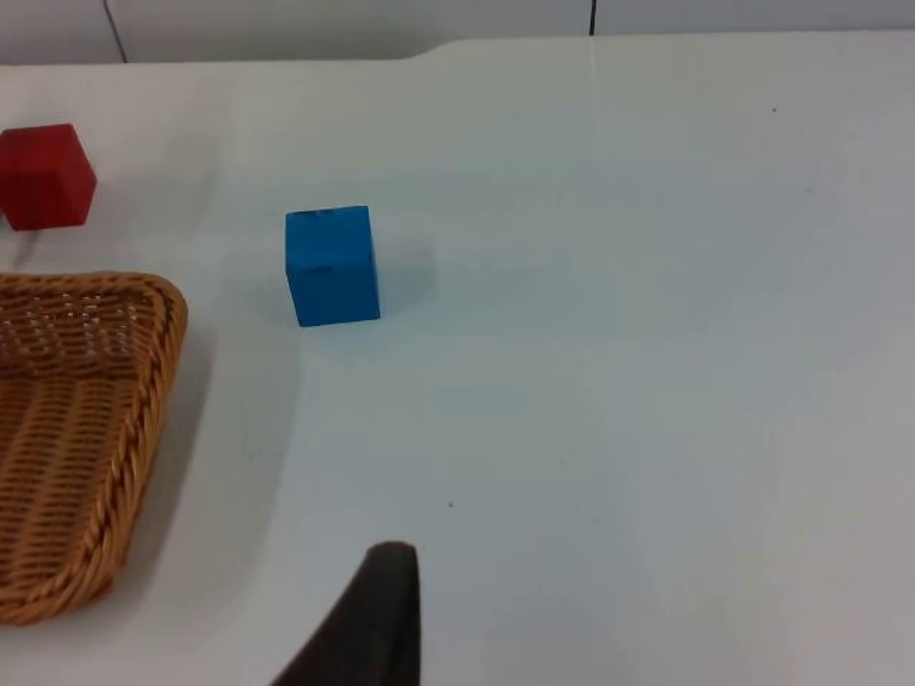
### Putting the red cube @ [46, 172] into the spot the blue cube @ [332, 277] currently occupies means moving it which way in the image, right or left?
[A] left
[B] right
B

### In the camera's view, which way would the blue cube @ [332, 277] need to slide to line up with the red cube @ [46, 172]: right or left?
[A] right
[B] left
B

